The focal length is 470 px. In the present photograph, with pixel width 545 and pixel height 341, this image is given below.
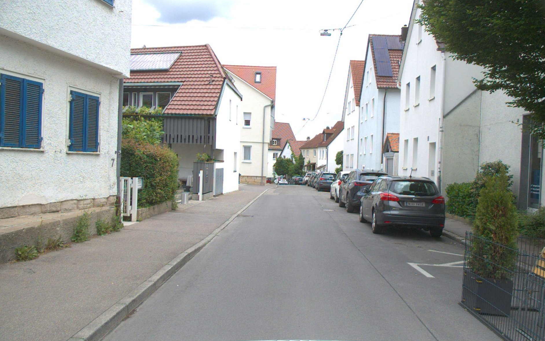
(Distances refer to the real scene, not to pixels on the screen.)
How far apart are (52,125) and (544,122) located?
29.7 ft

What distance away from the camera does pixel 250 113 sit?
4317cm

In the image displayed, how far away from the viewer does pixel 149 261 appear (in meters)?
7.01

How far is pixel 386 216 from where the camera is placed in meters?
11.5

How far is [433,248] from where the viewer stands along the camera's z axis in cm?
1003

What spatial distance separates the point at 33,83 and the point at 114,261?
3135mm

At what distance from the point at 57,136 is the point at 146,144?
5.02 meters

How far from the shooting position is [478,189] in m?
13.4

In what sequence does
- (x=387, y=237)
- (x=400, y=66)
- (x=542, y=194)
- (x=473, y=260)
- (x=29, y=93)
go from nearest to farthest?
(x=473, y=260) < (x=29, y=93) < (x=387, y=237) < (x=542, y=194) < (x=400, y=66)

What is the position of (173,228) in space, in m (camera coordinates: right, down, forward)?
(-2.38, 1.32, 11.31)

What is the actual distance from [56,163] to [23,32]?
2234 mm

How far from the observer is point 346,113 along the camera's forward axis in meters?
54.2

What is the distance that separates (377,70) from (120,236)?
2991 centimetres

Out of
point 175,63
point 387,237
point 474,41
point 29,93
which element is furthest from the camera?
point 175,63

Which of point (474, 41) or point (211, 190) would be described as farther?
point (211, 190)

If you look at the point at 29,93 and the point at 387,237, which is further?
the point at 387,237

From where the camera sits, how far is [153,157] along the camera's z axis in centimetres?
1288

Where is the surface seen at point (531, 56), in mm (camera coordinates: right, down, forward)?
(4774, -2004, 8552)

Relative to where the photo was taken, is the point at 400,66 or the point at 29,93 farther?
the point at 400,66

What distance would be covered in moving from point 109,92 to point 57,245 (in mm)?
3565

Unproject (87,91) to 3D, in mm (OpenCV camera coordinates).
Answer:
(-3564, -1457, 9046)

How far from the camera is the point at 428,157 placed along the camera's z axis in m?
17.7

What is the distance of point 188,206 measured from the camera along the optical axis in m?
17.6
